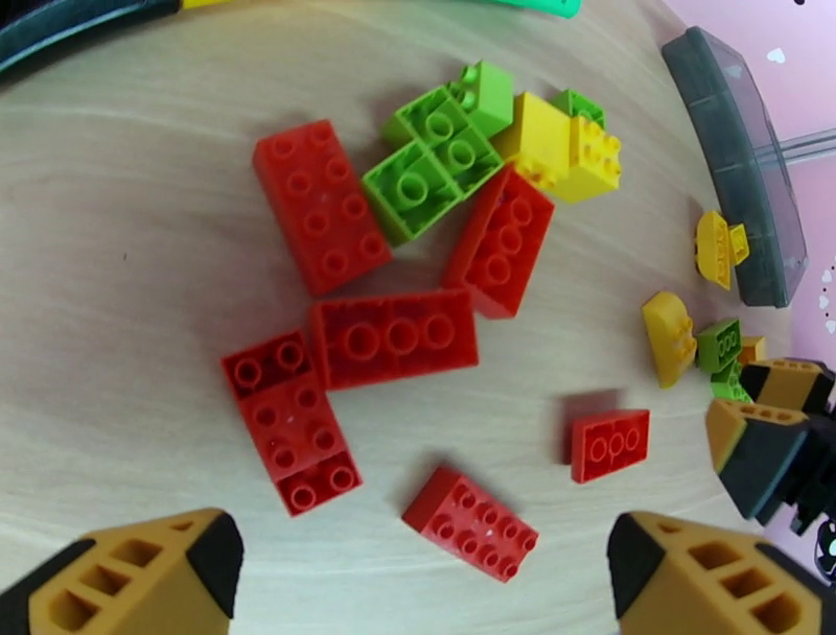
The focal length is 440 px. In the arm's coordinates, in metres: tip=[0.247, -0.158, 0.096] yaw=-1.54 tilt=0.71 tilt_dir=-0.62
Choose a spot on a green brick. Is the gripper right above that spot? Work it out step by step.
Green brick: pixel (411, 190)
Where the gripper would land: (339, 471)
Offset right in the image ≈ 0.029 m
Offset up in the image ≈ 0.109 m
Image right, in the arm's axes = (cos(yaw), sin(yaw)) = (cos(-1.54), sin(-1.54)) = (0.031, -1.000)
Image up, in the arm's axes = (-sin(yaw), cos(yaw)) = (1.000, 0.031)
Move = offset right × image right + offset up × image up = 0.029 × (0.031, -1.000) + 0.109 × (1.000, 0.031) = (0.110, -0.026) m
New position = tip + move = (0.247, -0.158) + (0.110, -0.026) = (0.357, -0.184) m
Length of the move = √(0.110² + (-0.026)²) = 0.113 m
Lined up (within 0.02 m)? 0.113 ≥ 0.02, so no
